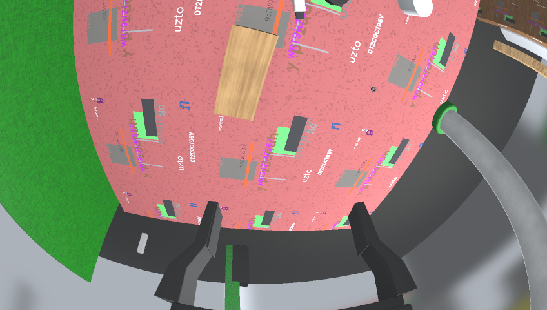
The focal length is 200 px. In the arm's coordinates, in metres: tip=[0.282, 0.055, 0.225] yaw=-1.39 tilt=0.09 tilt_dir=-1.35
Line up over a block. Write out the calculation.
Block: at (244, 72)
Going straight down, the gripper lands at: (265, 82)
Gap right in the image ≈ -0.032 m
Gap up in the image ≈ 0.029 m
Image right, in the arm's axes = (cos(yaw), sin(yaw)) = (cos(-1.39), sin(-1.39)) = (0.180, -0.984)
Image up, in the arm's axes = (-sin(yaw), cos(yaw)) = (0.984, 0.180)
Move = gap right × image right + gap up × image up = -0.032 × (0.180, -0.984) + 0.029 × (0.984, 0.180) = (0.023, 0.037) m
Target = tip + move = (0.282, 0.055) + (0.023, 0.037) = (0.305, 0.092) m
Distance to move = √(0.023² + 0.037²) = 0.044 m
Lined up before moving (within 0.02 m)? 0.044 ≥ 0.02, so no
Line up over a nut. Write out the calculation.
Nut: at (375, 89)
Going straight down, the gripper lands at: (265, 82)
Gap right in the image ≈ 0.205 m
Gap up in the image ≈ -0.002 m
Image right, in the arm's axes = (cos(yaw), sin(yaw)) = (cos(-1.39), sin(-1.39)) = (0.180, -0.984)
Image up, in the arm's axes = (-sin(yaw), cos(yaw)) = (0.984, 0.180)
Move = gap right × image right + gap up × image up = 0.205 × (0.180, -0.984) + (-0.002) × (0.984, 0.180) = (0.035, -0.202) m
Target = tip + move = (0.282, 0.055) + (0.035, -0.202) = (0.317, -0.147) m
Distance to move = √(0.035² + (-0.202)²) = 0.205 m
Lined up before moving (within 0.02 m)? 0.205 ≥ 0.02, so no
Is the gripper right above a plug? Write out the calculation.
Plug: at (298, 8)
Going straight down, the gripper lands at: (265, 82)
Gap right in the image ≈ 0.047 m
Gap up in the image ≈ 0.122 m
Image right, in the arm's axes = (cos(yaw), sin(yaw)) = (cos(-1.39), sin(-1.39)) = (0.180, -0.984)
Image up, in the arm's axes = (-sin(yaw), cos(yaw)) = (0.984, 0.180)
Move = gap right × image right + gap up × image up = 0.047 × (0.180, -0.984) + 0.122 × (0.984, 0.180) = (0.129, -0.024) m
Target = tip + move = (0.282, 0.055) + (0.129, -0.024) = (0.411, 0.031) m
Distance to move = √(0.129² + (-0.024)²) = 0.131 m
Lined up (within 0.02 m)? 0.131 ≥ 0.02, so no
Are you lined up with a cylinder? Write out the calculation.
Cylinder: at (416, 7)
Going straight down, the gripper lands at: (265, 82)
Gap right in the image ≈ 0.232 m
Gap up in the image ≈ 0.168 m
Image right, in the arm's axes = (cos(yaw), sin(yaw)) = (cos(-1.39), sin(-1.39)) = (0.180, -0.984)
Image up, in the arm's axes = (-sin(yaw), cos(yaw)) = (0.984, 0.180)
Move = gap right × image right + gap up × image up = 0.232 × (0.180, -0.984) + 0.168 × (0.984, 0.180) = (0.207, -0.198) m
Target = tip + move = (0.282, 0.055) + (0.207, -0.198) = (0.489, -0.143) m
Distance to move = √(0.207² + (-0.198)²) = 0.286 m
Lined up (within 0.02 m)? 0.286 ≥ 0.02, so no
